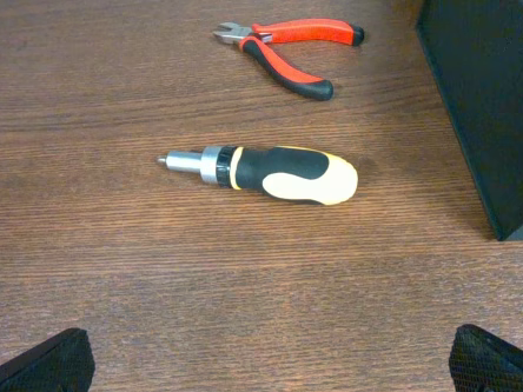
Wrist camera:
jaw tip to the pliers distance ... 9.9 inches
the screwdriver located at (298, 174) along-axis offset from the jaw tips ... 4.5 inches
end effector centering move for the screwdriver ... right 0.5 inches / up 0.1 inches
